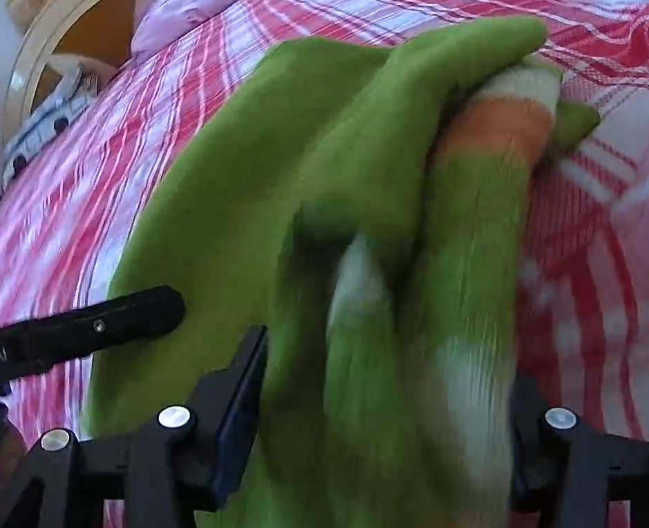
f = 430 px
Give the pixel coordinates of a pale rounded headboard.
[97, 3]
